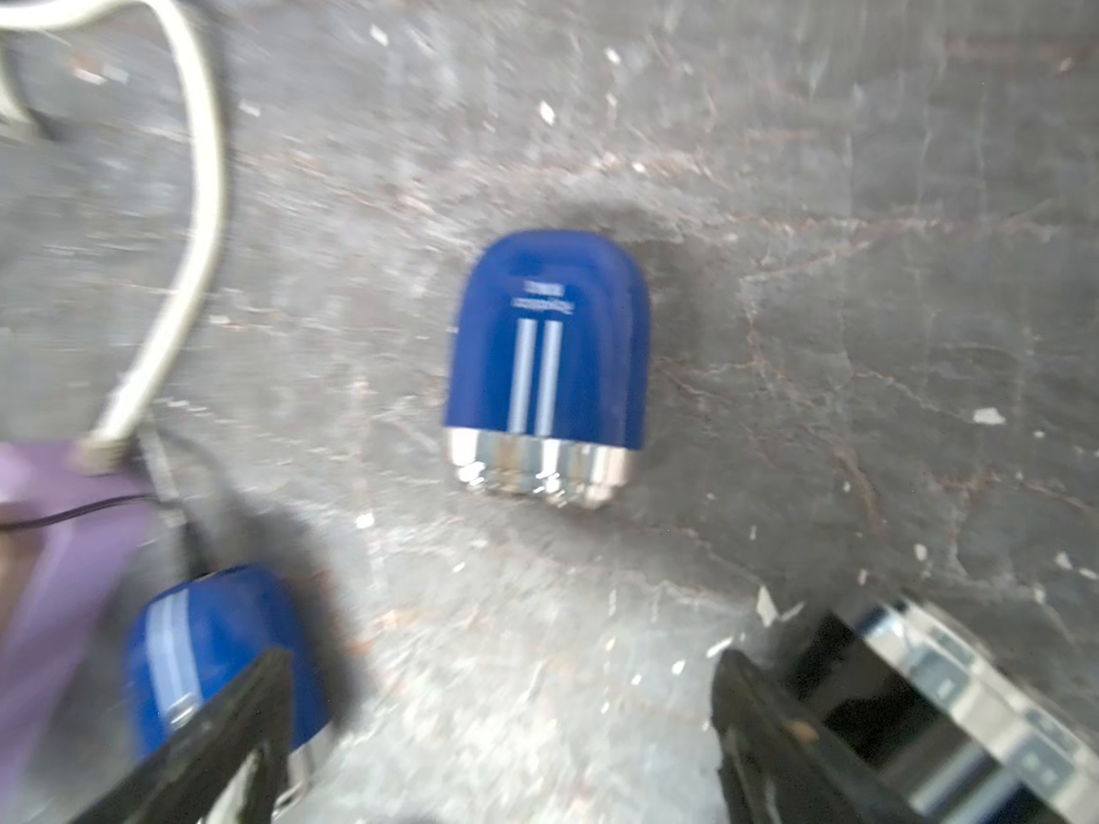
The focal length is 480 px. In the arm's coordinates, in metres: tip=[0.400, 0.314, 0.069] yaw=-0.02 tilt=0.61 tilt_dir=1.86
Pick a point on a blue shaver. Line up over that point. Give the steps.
Blue shaver: at (550, 345)
Spot straight below the gripper: (549, 589)
Offset right in the image ≈ 0.005 m
Offset up in the image ≈ 0.065 m
Image right, in the arm's axes = (cos(yaw), sin(yaw)) = (cos(-0.02), sin(-0.02)) = (1.000, -0.020)
Image up, in the arm's axes = (-sin(yaw), cos(yaw)) = (0.020, 1.000)
Move = offset right · image right + offset up · image up = 0.005 · (1.000, -0.020) + 0.065 · (0.020, 1.000) = (0.006, 0.065) m
Goal = tip + move = (0.400, 0.314) + (0.006, 0.065) = (0.406, 0.379) m
Length of the move = √(0.006² + 0.065²) = 0.065 m
Lined up already (within 0.02 m)? 0.065 ≥ 0.02, so no
